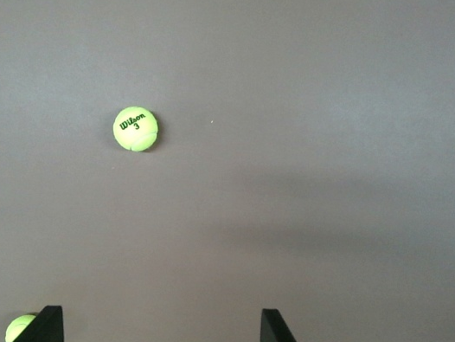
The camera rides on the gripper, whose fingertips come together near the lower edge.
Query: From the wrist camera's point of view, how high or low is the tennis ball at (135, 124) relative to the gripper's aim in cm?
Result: Up: 14.7 cm.
